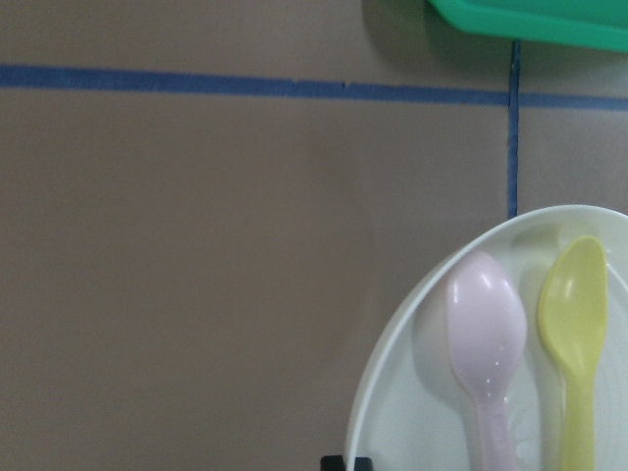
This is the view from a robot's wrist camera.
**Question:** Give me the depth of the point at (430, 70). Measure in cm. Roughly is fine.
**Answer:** 29

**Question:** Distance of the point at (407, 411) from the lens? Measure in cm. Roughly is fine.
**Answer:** 18

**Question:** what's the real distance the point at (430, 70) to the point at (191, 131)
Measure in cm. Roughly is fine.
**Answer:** 16

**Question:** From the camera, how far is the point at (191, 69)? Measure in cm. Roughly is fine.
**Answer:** 24

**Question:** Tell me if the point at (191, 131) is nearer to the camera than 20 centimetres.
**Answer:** No.

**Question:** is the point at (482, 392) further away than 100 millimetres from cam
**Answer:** Yes.

